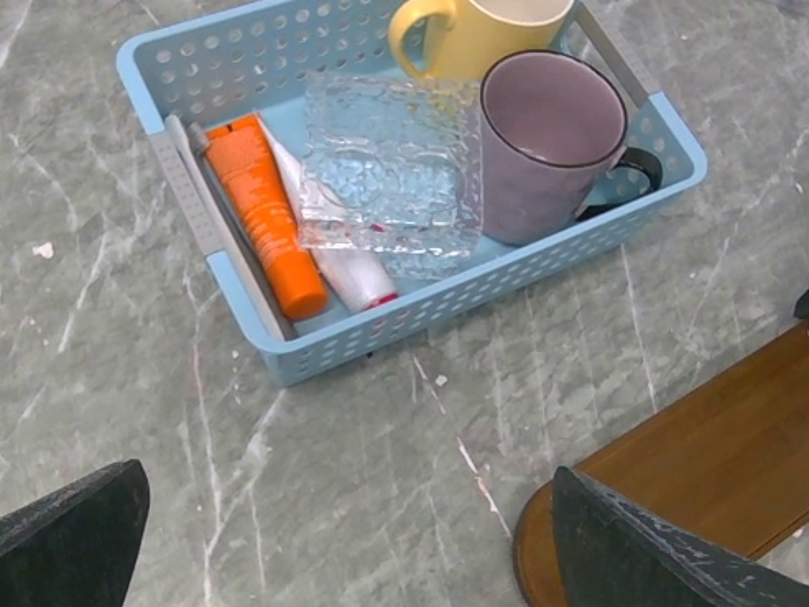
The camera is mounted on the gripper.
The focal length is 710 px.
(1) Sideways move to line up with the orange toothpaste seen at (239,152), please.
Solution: My estimate is 8.3 cm to the left.
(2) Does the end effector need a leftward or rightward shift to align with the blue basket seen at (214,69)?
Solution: Easy: left.
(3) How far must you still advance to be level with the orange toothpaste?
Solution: Estimated 32.2 cm.
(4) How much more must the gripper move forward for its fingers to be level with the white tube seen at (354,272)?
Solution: The white tube seen at (354,272) is 24.8 cm ahead.
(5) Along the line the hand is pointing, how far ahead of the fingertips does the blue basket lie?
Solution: 35.5 cm or so.
